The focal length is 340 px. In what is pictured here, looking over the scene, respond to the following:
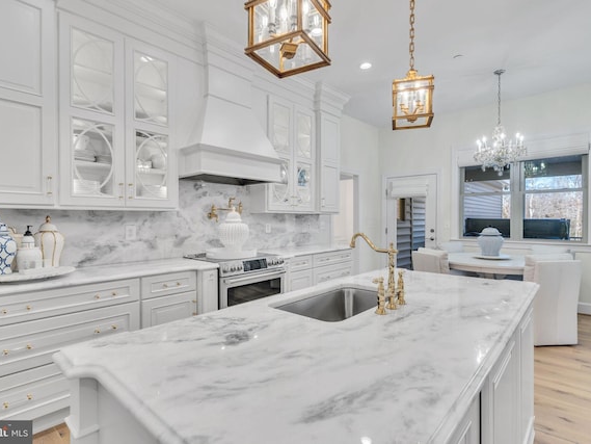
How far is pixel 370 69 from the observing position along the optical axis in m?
3.84

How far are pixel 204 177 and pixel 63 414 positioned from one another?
6.71 feet

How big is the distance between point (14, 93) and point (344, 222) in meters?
5.48

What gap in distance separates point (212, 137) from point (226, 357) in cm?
230

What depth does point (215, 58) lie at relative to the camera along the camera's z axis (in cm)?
312

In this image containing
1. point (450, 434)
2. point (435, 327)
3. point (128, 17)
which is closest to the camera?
point (450, 434)

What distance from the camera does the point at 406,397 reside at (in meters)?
0.75

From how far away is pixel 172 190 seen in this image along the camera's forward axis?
2.86 meters

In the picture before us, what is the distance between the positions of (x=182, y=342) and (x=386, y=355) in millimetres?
626

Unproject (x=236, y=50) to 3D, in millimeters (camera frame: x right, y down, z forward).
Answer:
(-560, -1619, 3227)

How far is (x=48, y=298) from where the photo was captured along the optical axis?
1.97 meters

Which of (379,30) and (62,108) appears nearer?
(62,108)

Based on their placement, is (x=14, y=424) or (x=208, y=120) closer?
(x=14, y=424)

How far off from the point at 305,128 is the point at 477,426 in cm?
371

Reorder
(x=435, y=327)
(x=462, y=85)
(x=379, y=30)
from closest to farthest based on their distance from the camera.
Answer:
(x=435, y=327)
(x=379, y=30)
(x=462, y=85)

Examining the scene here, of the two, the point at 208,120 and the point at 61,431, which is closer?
the point at 61,431

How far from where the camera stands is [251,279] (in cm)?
300

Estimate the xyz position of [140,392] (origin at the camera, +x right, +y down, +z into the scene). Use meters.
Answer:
(-0.35, 0.38, 0.76)

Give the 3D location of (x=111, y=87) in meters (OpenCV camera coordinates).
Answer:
(-1.34, -0.98, 2.49)

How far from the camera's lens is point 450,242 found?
512 centimetres

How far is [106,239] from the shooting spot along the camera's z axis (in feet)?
9.03

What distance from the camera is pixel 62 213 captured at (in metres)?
2.53

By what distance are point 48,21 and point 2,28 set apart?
0.89ft
